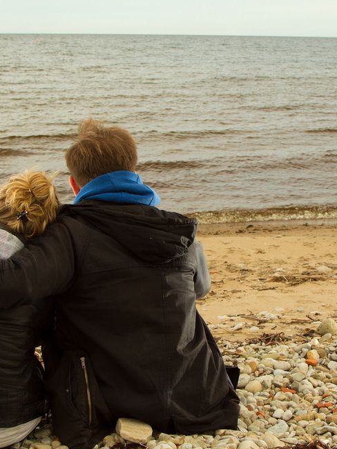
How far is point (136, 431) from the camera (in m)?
3.498
